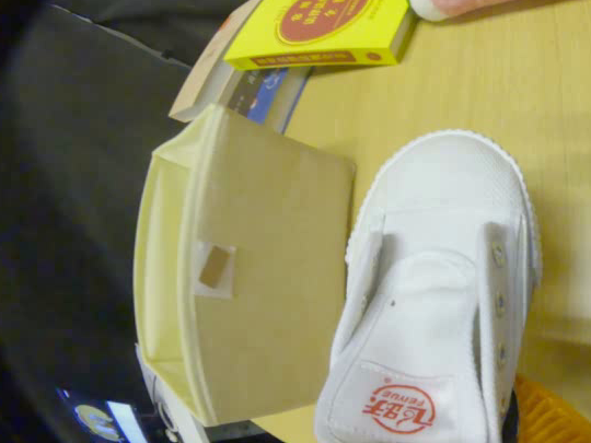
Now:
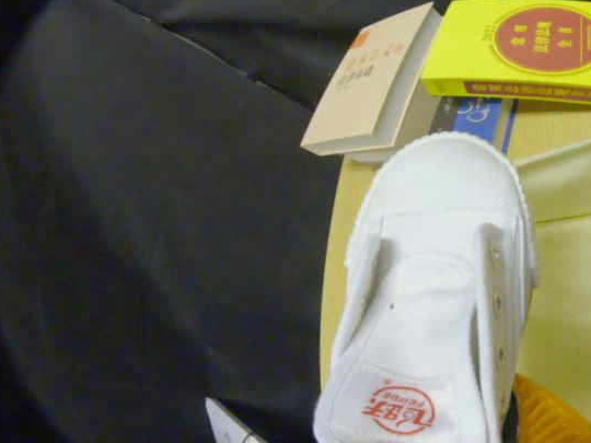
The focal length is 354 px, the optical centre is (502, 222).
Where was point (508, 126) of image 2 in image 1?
[299, 90]
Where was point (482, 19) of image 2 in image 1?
[284, 0]
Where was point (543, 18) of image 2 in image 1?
out of view
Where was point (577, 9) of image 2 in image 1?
out of view
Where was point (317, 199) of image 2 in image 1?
hidden
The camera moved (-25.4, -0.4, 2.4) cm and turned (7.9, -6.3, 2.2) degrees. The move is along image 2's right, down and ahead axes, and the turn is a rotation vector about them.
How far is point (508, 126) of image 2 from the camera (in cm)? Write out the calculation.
Same point in image 1: (299, 90)
Lens distortion: too large to triangulate
Depth ~ 42.5 cm
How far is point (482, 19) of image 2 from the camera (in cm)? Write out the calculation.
Same point in image 1: (284, 0)
Lens distortion: too large to triangulate
Depth ~ 37.1 cm
